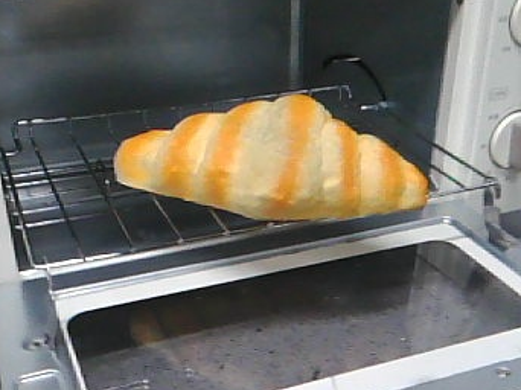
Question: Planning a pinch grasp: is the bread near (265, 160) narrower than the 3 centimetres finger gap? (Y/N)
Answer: N.

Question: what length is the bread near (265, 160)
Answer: Roughly 14 centimetres at its longest.

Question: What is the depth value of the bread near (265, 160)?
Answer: About 35 centimetres.

